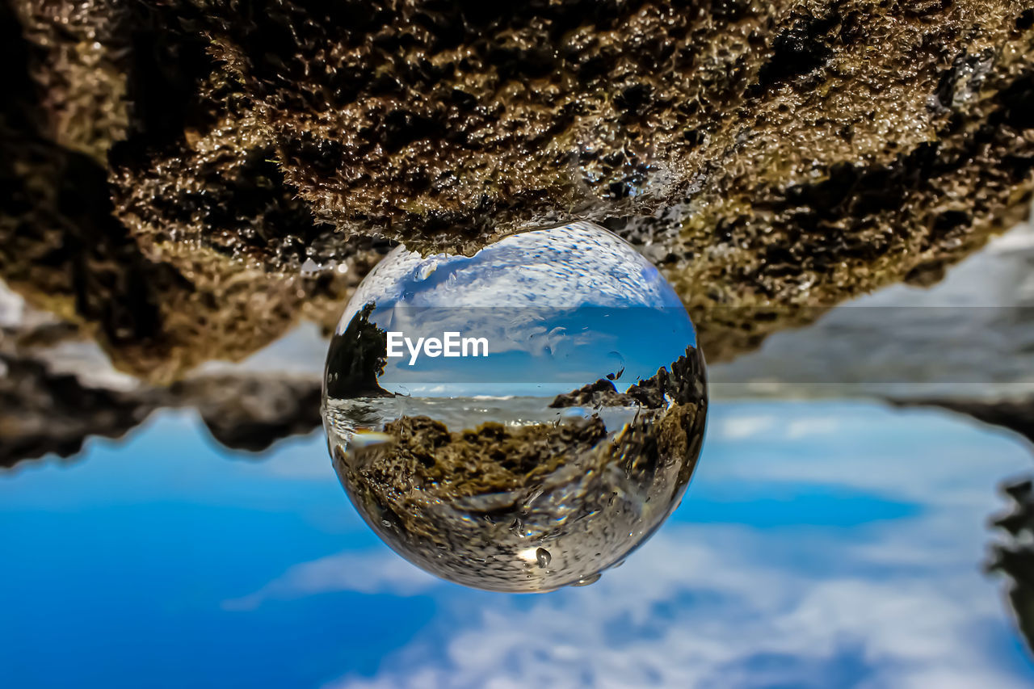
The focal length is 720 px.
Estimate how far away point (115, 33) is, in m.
0.20
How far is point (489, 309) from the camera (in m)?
0.14
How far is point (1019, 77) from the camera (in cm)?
19.6
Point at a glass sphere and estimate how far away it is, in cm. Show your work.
Pixel: (515, 405)
Edges: (329, 443), (701, 371)
Span in the image = √((701 - 329)² + (443 - 371)²) = 379 px
Actual span ≈ 8.0 cm
Depth = focal length · actual span / span in the image = 720 · 8.0 / 379 = 15.2 cm
